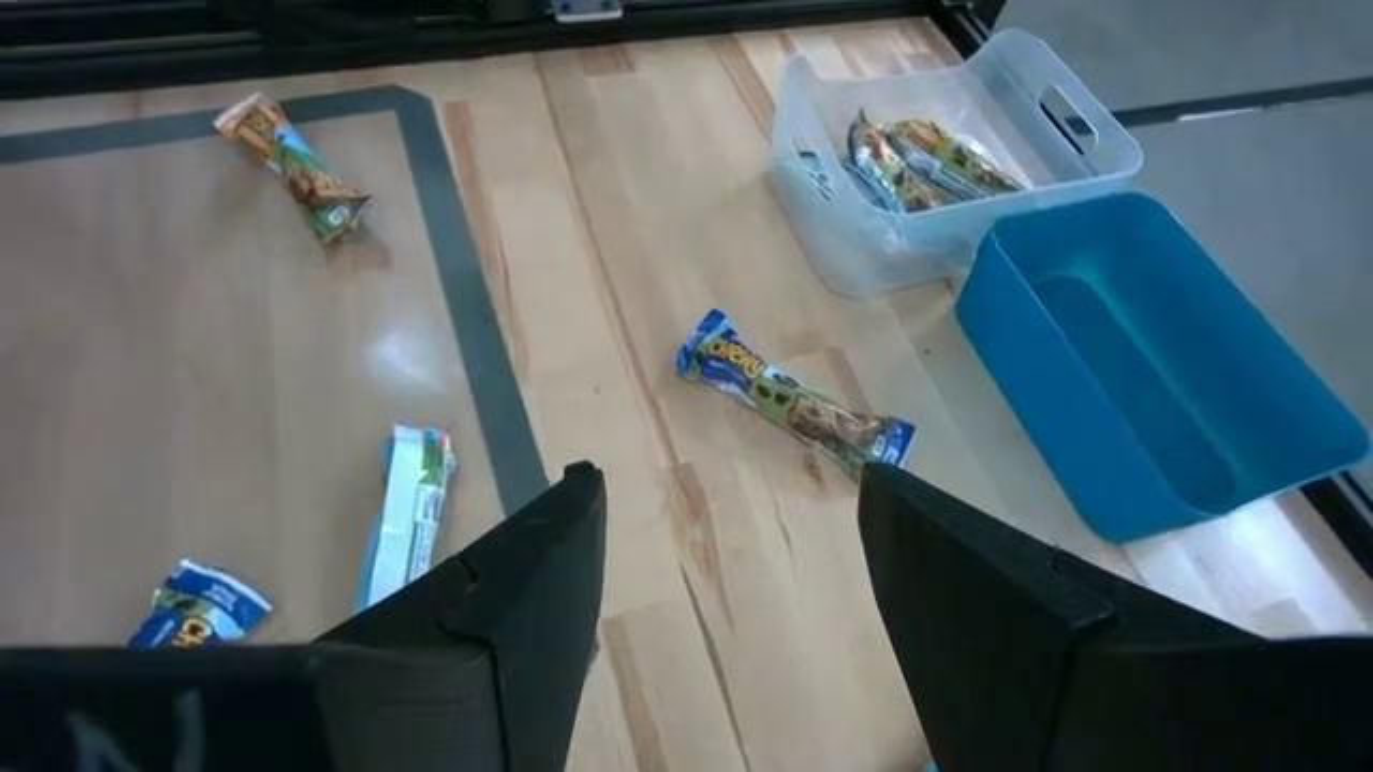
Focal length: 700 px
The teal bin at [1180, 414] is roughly 14.2 cm across.
